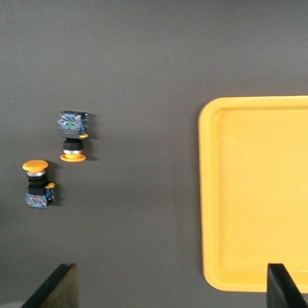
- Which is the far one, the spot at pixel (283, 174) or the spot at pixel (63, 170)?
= spot at pixel (63, 170)
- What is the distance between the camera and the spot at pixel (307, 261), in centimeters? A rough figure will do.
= 54
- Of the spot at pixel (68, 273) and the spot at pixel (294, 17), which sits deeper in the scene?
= spot at pixel (294, 17)
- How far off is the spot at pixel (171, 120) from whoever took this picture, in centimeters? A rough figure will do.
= 52
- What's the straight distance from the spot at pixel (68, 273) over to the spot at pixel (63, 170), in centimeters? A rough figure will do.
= 46
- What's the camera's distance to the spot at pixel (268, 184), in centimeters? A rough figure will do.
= 51
